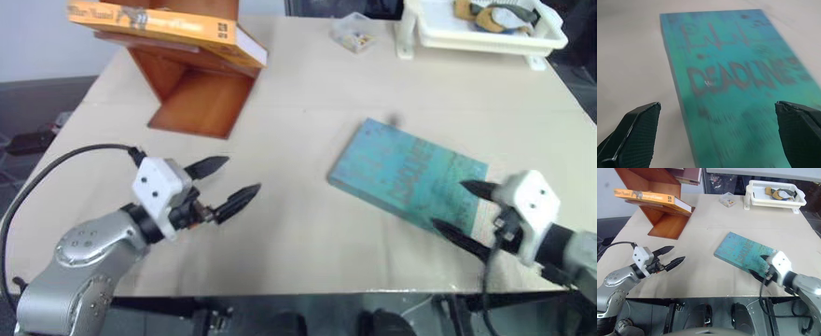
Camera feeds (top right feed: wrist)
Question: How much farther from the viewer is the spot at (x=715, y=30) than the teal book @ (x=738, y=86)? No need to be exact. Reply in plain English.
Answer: Around 2 in, I think.

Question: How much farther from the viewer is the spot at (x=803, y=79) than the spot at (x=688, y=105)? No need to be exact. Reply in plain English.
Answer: Around 2 in, I think.

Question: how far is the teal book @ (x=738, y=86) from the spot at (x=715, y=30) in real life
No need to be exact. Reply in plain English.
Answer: It's about 4 in.

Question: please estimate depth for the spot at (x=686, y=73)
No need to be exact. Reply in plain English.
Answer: I'd say 7 in.

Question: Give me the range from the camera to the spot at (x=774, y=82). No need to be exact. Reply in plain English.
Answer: The depth is 7 in.

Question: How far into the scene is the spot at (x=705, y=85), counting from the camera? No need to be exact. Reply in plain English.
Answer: It's 6 in away.

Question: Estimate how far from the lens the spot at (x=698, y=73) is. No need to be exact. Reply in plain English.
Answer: 7 in from the camera.

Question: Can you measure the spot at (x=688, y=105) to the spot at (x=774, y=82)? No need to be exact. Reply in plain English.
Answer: Looks like 4 in.

